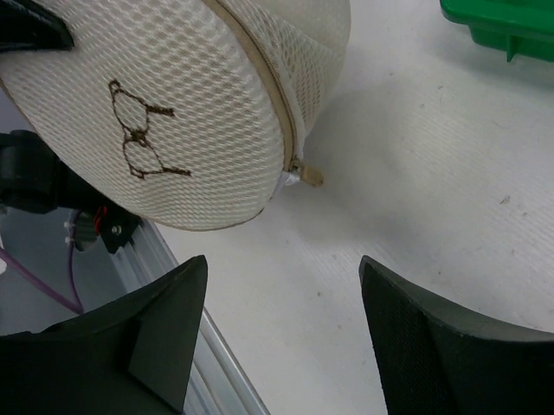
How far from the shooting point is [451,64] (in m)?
0.266

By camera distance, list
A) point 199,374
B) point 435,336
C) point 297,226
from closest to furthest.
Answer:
point 435,336 → point 297,226 → point 199,374

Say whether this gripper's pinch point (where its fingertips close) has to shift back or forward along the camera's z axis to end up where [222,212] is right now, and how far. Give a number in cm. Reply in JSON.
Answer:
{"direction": "forward", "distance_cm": 5.0}

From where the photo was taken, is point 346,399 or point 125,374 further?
point 346,399

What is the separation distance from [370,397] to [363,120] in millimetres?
230

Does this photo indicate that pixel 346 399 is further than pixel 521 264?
Yes

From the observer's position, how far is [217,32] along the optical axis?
126 mm

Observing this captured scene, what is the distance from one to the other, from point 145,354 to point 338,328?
229 mm

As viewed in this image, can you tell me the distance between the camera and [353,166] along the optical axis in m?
0.300

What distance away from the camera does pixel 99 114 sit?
170 millimetres

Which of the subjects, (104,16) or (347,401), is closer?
(104,16)

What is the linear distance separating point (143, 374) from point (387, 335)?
7.1 centimetres

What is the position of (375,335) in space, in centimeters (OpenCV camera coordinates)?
(3.3, 4.4, 12.1)

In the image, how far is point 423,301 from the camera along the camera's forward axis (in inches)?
3.59

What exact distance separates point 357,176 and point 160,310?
233 millimetres

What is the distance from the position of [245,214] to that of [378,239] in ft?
0.428

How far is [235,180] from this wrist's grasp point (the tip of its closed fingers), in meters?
0.051

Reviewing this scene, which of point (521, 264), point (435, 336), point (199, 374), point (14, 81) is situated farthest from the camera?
point (199, 374)

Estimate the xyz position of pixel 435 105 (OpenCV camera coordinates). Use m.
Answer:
(0.121, -0.085, 0.268)

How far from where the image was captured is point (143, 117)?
0.161 m

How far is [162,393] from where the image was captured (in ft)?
0.309

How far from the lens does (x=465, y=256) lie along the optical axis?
0.243 m

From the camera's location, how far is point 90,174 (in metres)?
0.203

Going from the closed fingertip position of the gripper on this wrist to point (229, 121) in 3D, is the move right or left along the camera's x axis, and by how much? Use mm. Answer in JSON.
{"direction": "left", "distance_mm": 23}

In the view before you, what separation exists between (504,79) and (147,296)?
276 millimetres

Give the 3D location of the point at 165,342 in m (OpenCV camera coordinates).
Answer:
(-0.034, 0.037, 0.097)

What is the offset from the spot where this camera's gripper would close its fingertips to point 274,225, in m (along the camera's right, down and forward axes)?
(-0.008, -0.006, 0.187)
